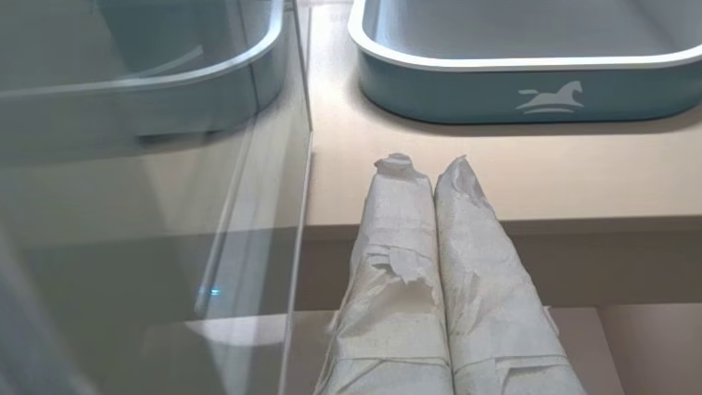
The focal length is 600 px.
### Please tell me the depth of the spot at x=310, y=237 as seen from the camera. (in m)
0.445

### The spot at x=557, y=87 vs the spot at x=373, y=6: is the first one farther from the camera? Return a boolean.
false

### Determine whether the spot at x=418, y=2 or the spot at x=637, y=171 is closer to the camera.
spot at x=637, y=171

